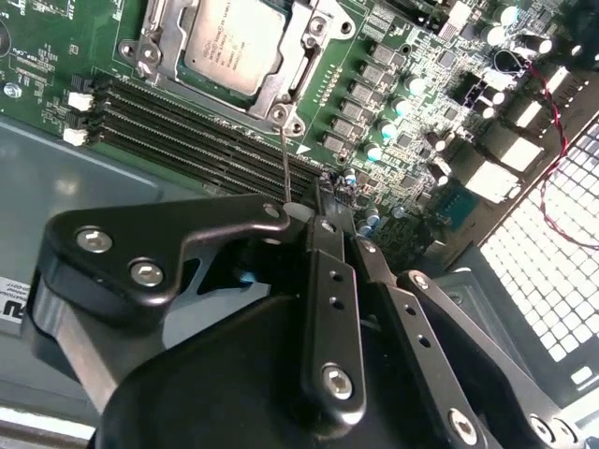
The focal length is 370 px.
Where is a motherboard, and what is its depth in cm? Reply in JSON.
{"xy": [387, 97], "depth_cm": 19.8}
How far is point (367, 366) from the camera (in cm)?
7.8
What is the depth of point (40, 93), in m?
0.197
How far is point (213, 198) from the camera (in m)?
0.104
